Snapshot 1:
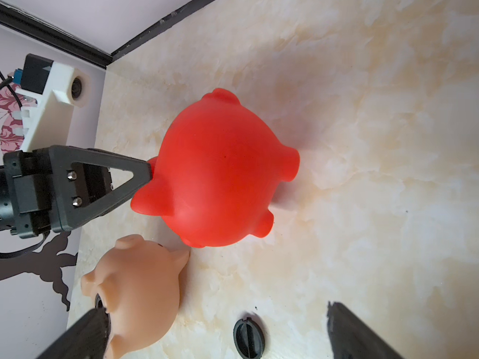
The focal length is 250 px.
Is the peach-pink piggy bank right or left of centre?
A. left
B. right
A. left

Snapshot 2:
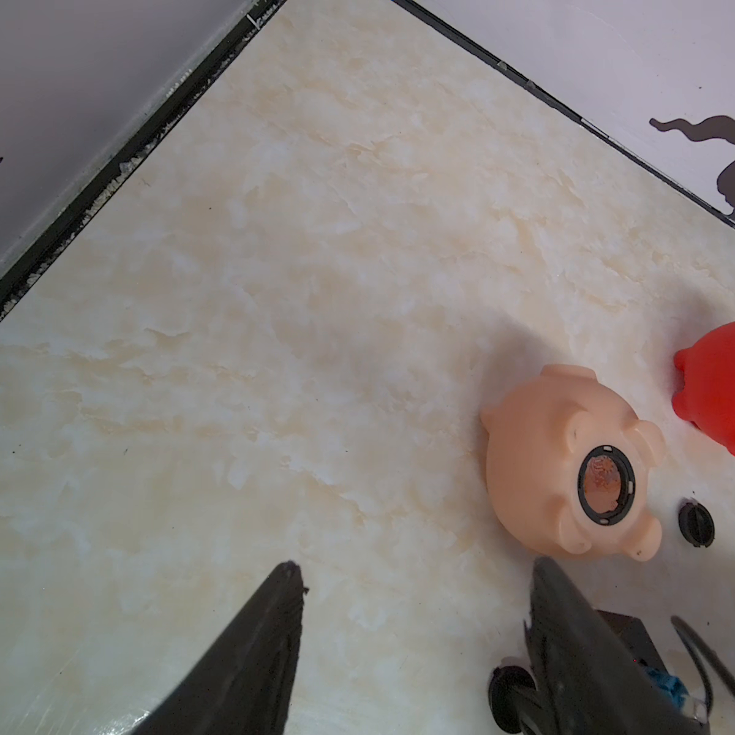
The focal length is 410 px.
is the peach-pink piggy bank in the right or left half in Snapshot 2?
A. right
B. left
A. right

